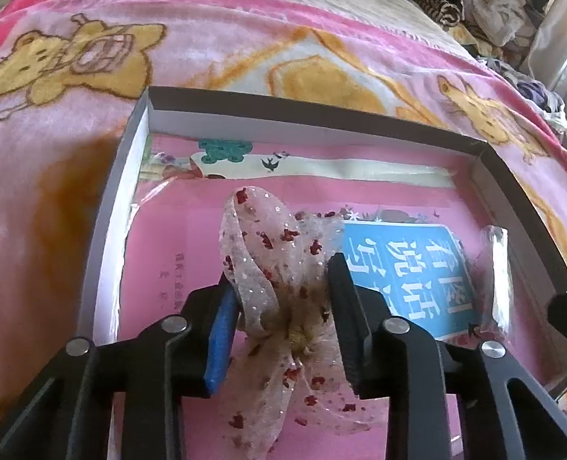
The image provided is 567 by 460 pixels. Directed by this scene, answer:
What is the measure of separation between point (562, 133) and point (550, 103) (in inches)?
6.68

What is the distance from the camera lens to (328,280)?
0.109 metres

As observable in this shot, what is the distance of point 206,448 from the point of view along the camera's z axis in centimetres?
11.1

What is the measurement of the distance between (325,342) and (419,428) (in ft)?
0.188

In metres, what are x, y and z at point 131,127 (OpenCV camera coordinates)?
(-0.085, -0.055, 0.161)

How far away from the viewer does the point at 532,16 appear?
3.665 ft

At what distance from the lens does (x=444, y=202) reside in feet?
0.805

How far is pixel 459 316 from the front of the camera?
0.181 meters

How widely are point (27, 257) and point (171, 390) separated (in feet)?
0.425

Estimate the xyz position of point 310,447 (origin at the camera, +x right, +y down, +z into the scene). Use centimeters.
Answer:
(1.2, 9.8, 12.2)

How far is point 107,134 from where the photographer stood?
0.196 meters

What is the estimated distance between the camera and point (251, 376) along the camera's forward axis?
0.103 m

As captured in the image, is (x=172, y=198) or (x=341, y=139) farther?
(x=341, y=139)

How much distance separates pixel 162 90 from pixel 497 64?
1650 mm

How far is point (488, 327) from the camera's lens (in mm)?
166

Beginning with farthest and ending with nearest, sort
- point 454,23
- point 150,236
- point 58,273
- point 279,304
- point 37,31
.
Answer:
point 454,23 → point 37,31 → point 150,236 → point 58,273 → point 279,304

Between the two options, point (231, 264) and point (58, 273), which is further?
point (58, 273)

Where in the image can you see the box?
[111, 219]

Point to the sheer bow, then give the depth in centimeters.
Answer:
(280, 272), 11.1 centimeters
